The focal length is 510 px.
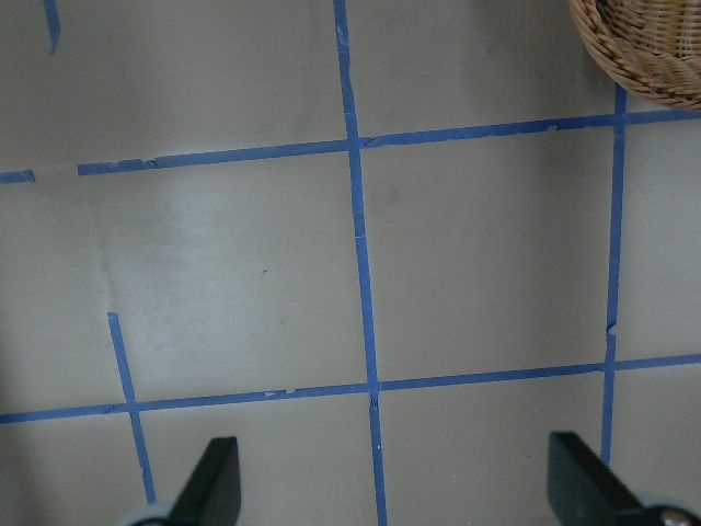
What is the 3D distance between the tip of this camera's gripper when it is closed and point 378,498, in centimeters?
43.2

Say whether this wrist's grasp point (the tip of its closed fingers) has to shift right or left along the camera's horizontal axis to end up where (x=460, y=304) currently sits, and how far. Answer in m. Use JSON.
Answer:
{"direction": "right", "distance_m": 0.092}

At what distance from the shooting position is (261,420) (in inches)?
20.39

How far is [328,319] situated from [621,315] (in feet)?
0.937

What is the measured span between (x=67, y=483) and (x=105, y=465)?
49mm

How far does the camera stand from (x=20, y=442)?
520 mm

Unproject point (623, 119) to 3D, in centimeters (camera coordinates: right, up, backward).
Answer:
(23.9, 12.7, -44.6)

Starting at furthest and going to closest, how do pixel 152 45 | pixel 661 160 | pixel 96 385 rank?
pixel 96 385
pixel 661 160
pixel 152 45

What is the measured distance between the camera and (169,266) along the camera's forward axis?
0.476 meters

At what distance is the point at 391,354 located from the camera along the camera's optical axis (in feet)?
1.647

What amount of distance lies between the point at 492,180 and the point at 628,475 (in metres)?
0.356

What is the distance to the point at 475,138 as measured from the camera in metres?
0.449

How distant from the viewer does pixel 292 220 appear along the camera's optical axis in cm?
46.6

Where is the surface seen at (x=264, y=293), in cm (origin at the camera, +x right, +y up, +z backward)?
(-8.3, -2.7, -48.3)

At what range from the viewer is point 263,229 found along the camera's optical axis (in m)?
0.468

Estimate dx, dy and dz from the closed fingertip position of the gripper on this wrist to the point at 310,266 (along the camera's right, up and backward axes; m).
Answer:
(-0.051, 0.056, -0.317)

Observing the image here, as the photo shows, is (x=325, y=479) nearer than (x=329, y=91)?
No

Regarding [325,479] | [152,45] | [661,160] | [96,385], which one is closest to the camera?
[152,45]

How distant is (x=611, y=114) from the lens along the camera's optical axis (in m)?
0.445

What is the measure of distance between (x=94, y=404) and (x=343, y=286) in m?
0.279

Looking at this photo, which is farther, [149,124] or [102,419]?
[102,419]

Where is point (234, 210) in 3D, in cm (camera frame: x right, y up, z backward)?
(-10.6, 4.9, -46.3)

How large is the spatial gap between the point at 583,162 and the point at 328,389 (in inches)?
12.67

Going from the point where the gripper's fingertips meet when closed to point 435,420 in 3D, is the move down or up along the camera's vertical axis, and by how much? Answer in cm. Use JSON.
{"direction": "down", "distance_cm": 10.2}

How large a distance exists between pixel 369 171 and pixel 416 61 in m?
0.100

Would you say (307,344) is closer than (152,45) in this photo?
No

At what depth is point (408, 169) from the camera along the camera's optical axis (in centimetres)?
45.5
